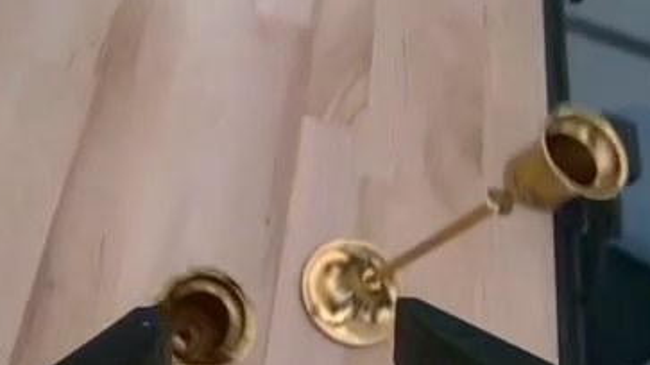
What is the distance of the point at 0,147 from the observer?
32.5 centimetres

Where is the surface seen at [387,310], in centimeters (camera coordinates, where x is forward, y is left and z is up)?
(37.0, -3.8, -8.1)

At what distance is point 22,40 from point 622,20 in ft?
6.507

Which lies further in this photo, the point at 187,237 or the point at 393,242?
the point at 393,242

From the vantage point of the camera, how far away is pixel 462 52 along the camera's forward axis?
488mm

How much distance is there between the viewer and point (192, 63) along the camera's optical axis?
0.396m

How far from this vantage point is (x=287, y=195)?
38.2 cm

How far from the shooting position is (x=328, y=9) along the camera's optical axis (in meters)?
0.458

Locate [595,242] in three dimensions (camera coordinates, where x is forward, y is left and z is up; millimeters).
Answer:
(428, -183, -42)

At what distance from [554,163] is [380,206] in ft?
0.665

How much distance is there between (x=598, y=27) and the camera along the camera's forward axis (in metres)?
1.919

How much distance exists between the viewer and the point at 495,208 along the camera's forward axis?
0.248 m

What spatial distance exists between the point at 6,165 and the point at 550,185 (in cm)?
28.7

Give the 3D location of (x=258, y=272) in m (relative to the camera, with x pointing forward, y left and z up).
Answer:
(0.353, 0.042, -0.056)

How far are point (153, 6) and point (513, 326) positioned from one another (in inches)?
12.99

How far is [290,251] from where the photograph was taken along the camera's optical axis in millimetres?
367

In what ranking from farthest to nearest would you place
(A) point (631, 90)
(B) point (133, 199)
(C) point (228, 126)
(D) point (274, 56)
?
(A) point (631, 90) > (D) point (274, 56) > (C) point (228, 126) > (B) point (133, 199)

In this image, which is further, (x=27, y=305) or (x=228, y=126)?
(x=228, y=126)

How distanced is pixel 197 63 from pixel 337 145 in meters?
0.112

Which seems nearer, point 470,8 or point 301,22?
point 301,22

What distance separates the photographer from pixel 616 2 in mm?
1995

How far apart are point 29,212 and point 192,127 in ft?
0.381

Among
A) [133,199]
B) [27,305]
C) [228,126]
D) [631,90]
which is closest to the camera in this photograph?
[27,305]
